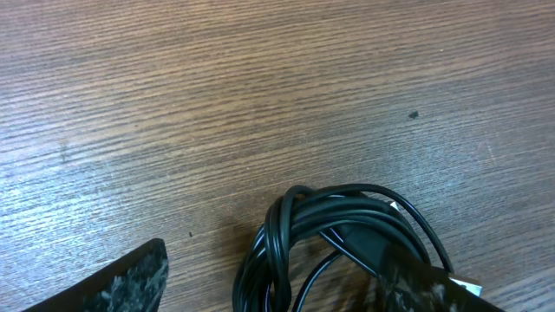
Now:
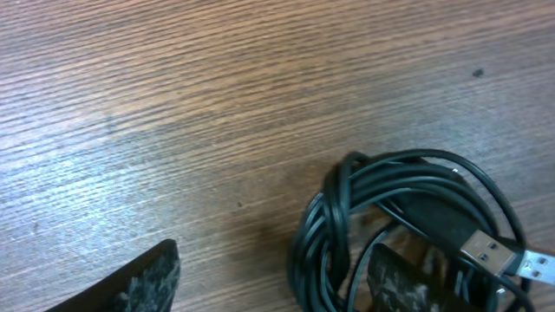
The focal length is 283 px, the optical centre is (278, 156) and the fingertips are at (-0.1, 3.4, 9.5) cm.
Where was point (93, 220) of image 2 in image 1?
[37, 250]
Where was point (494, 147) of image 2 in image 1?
[430, 182]
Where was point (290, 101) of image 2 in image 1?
[244, 136]
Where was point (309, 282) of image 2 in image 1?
[251, 311]
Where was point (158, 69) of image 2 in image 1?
[117, 103]
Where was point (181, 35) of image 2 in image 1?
[142, 72]
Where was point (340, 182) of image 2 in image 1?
[281, 213]
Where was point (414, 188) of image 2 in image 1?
[353, 220]
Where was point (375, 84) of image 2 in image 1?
[323, 122]
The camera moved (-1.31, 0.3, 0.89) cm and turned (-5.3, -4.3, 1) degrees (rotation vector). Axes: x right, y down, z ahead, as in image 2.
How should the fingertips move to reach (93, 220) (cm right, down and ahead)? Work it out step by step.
Match in image 1: (37, 250)
Lens distortion: small
Without the rotation = (37, 250) rotated by (5.3, 4.3, -1) degrees = (78, 221)
Shift in x = 78 - 93 = -15 px
Pixels from centre = 78 - 278 = -200 px
Depth = (focal length * move right - pixels from centre * move ahead) / shift = (283 * (-1.31) - (-200) * 0.89) / (-15) = (-370.73 - (-178)) / (-15) = -192.73 / (-15) = 12.8 cm
Right of the camera = (x - centre x) * depth / focal length = (93 - 278) * 12.8 / 283 = -8.4 cm
Down from the camera = (y - centre y) * depth / focal length = (220 - 156) * 12.8 / 283 = 2.9 cm
Offset = (right, down, depth) - fingertips = (-8.4, 2.9, 12.8) - (-0.1, 3.4, 9.5) = (-8.3, -0.5, 3.3) cm
Between the fingers? no
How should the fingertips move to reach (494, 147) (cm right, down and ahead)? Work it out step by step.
Match in image 1: (430, 182)
Lens distortion: small
Without the rotation = (430, 182) rotated by (5.3, 4.3, -1) degrees = (458, 153)
Shift in x = 458 - 494 = -36 px
Pixels from centre = 458 - 278 = 180 px
Depth = (focal length * move right - pixels from centre * move ahead) / shift = (283 * (-1.31) - 180 * 0.89) / (-36) = (-370.73 - 160.2) / (-36) = -530.93 / (-36) = 14.7 cm
Right of the camera: about 11.4 cm
Down from the camera: about -0.5 cm
Offset = (right, down, depth) - fingertips = (11.4, -0.5, 14.7) - (-0.1, 3.4, 9.5) = (11.5, -3.9, 5.2) cm
Between the fingers? no
